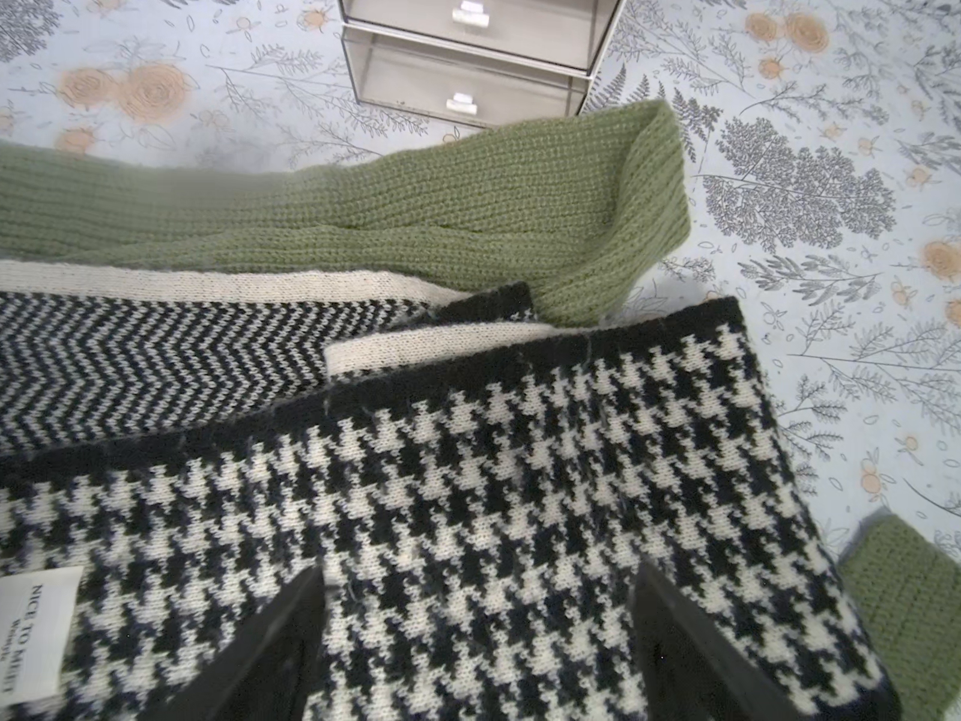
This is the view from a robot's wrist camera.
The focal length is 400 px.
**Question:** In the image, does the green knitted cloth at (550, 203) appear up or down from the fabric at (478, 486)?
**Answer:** up

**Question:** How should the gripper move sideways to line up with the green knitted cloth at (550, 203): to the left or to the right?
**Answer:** right

